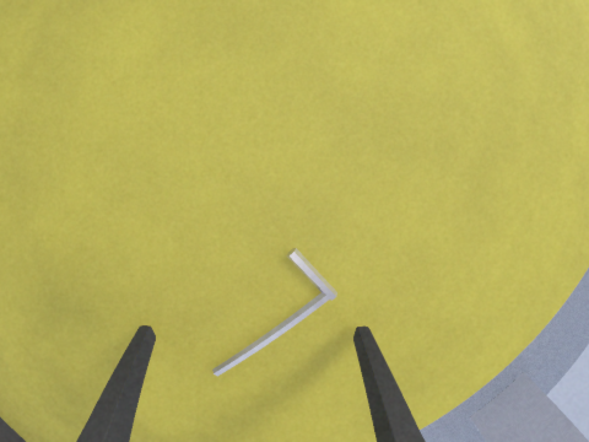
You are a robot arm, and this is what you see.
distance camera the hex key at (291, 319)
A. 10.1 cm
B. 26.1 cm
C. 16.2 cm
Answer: A
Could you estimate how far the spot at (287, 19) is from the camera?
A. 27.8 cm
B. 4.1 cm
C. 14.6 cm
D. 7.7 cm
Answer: D
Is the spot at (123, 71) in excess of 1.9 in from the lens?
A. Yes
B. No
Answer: A
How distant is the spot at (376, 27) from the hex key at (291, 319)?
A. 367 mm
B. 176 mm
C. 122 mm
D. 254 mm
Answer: C
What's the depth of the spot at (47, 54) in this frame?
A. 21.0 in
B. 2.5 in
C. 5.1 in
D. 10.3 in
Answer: B
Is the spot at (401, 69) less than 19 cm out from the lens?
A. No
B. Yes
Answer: B
